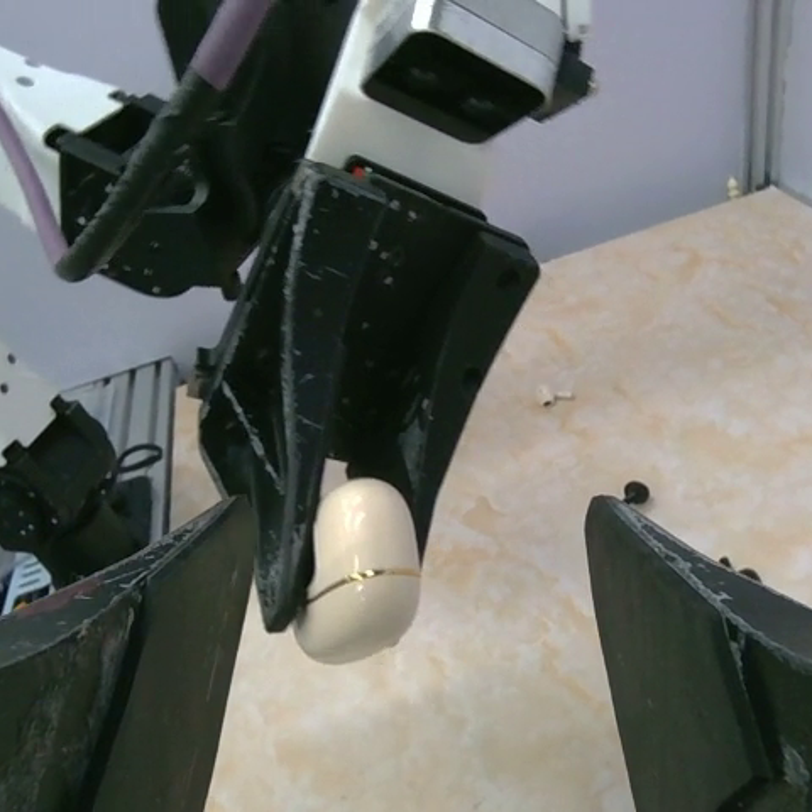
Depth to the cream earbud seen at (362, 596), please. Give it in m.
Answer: 0.177m
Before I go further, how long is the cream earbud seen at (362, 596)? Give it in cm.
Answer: 4.7cm
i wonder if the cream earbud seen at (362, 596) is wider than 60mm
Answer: no
